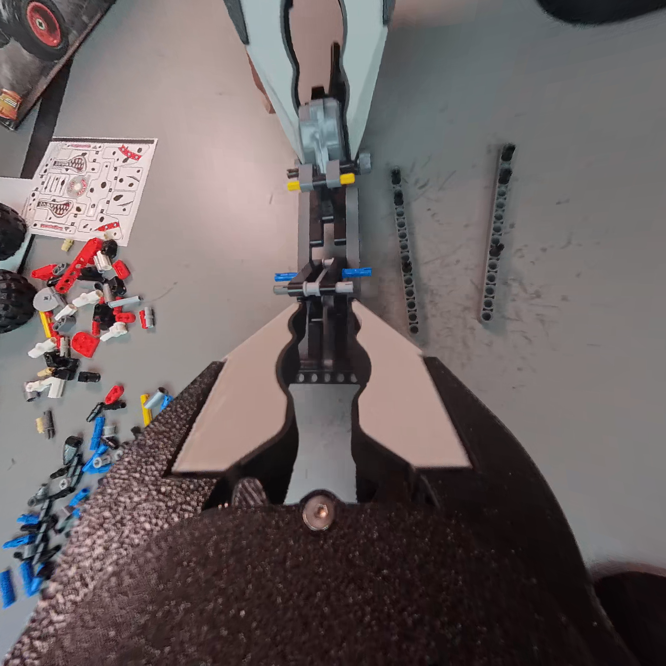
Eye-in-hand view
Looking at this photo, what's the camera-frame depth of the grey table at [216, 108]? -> 25.0 cm
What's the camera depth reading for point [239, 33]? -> 14.7 cm
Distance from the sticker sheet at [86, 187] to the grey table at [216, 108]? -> 14.6 cm
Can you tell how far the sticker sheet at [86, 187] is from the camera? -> 26.7 cm
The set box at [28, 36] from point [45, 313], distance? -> 27.7 cm
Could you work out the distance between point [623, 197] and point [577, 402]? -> 12.7 cm
